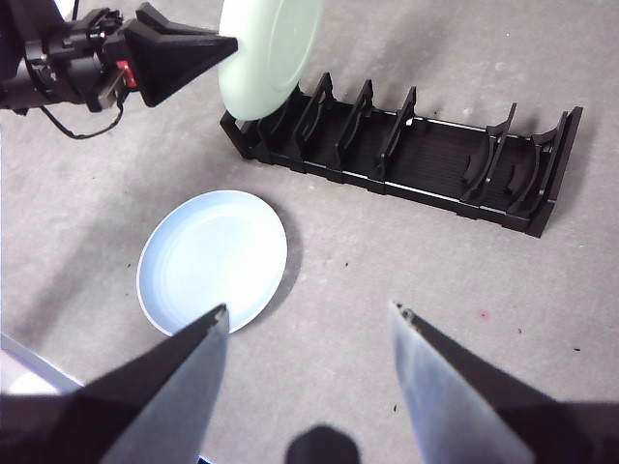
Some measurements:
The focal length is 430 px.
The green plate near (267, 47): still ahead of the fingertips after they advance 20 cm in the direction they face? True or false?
True.

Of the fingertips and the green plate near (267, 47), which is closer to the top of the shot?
The green plate near (267, 47) is nearer the top of the shot than the fingertips.

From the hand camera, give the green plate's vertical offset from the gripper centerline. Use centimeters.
It's 8.3 cm up.

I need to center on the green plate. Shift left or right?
Left, no doubt.

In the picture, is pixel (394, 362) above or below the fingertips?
In the picture, pixel (394, 362) is below the fingertips.

